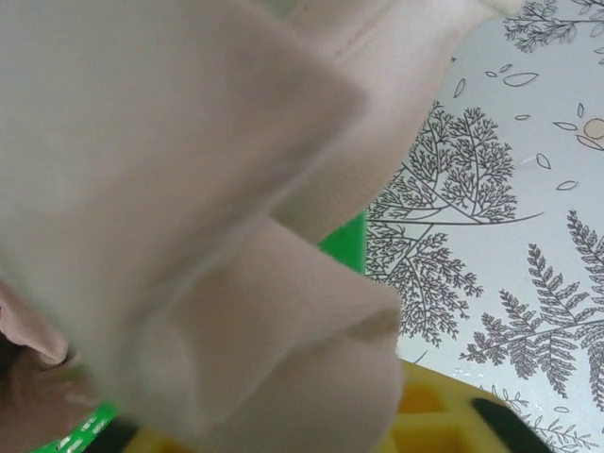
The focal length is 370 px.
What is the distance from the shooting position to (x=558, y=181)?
0.136m

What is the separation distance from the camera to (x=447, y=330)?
15.3cm

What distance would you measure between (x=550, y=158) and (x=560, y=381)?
87mm

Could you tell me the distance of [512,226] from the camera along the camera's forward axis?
5.60 inches

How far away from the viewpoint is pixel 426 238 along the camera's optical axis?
0.500 ft

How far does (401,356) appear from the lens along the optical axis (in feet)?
0.526

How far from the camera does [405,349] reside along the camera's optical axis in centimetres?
16.0

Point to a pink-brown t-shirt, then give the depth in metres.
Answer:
(24,330), 0.172 metres

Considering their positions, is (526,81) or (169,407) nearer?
(169,407)

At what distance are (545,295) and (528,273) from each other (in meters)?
0.011

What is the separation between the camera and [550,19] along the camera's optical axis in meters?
0.132

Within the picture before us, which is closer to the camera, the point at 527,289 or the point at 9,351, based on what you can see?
the point at 527,289

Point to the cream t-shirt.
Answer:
(190,189)

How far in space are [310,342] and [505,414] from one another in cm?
3.4

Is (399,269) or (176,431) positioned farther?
(399,269)

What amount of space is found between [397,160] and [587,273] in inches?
3.24

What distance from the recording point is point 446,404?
68 millimetres

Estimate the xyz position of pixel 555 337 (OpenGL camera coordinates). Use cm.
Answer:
(9.8, -4.3, -14.2)

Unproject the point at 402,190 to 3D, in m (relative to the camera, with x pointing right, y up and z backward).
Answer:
(0.040, 0.015, -0.153)
